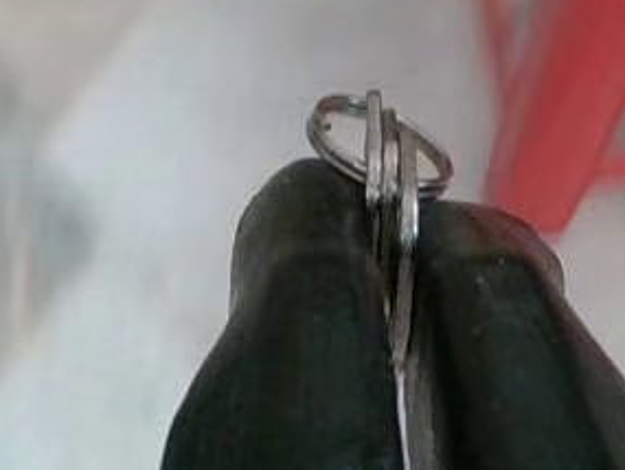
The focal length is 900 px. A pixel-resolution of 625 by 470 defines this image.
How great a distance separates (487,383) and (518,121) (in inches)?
25.87

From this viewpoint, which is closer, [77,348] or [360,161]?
[360,161]

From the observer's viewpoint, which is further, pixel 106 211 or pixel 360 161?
pixel 106 211

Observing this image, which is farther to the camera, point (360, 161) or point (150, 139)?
point (150, 139)

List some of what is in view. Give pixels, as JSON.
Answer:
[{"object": "silver key ring", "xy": [373, 137]}]

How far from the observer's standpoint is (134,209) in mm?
841

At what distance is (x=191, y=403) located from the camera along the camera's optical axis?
6.8cm

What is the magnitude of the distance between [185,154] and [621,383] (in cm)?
80.1

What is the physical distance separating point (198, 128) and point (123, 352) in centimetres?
22.0

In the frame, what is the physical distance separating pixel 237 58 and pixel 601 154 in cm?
36.9

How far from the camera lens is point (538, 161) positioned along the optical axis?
27.60 inches

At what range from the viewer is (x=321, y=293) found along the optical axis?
0.070 metres

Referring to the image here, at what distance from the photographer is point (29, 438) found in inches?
31.11

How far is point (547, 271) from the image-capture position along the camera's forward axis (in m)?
0.079

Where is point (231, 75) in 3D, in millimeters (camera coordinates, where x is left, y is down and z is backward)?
(80, -157, -868)

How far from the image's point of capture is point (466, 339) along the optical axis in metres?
0.069

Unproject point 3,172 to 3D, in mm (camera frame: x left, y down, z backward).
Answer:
(301, -62, -869)

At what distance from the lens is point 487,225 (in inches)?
3.30
